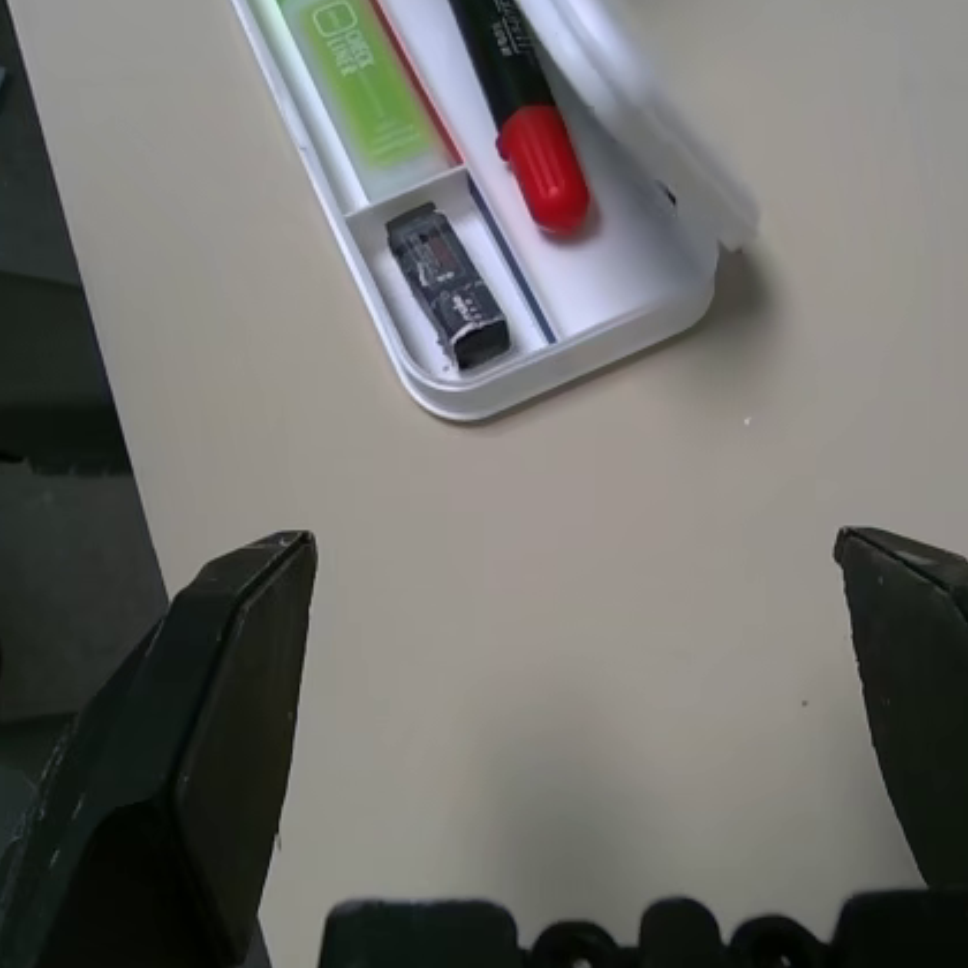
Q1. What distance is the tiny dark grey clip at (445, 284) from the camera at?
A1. 232 mm.

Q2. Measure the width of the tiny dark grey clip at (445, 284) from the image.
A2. 17 mm.

